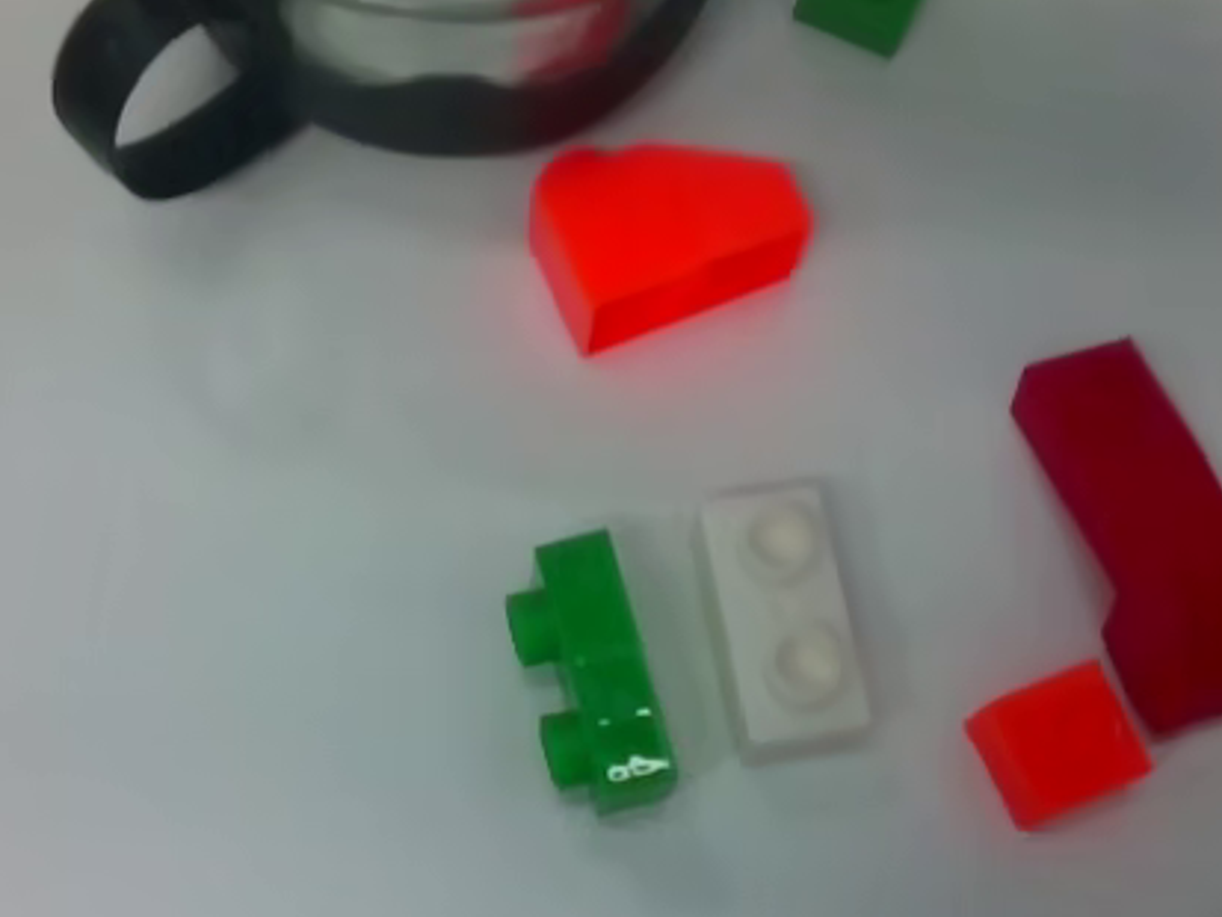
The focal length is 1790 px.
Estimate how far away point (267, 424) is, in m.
0.232
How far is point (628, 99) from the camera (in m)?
0.248
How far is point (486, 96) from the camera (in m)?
0.222
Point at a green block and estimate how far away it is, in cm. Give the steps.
Location: (590, 667)
Edges: (549, 546), (624, 807)
Apparent span = sqrt((624 - 549)^2 + (807 - 546)^2) = 272 px
True span ≈ 3.3 cm
Distance from the camera = focal length * true span / apparent span = 1790 * 3.3 / 272 = 21.7 cm
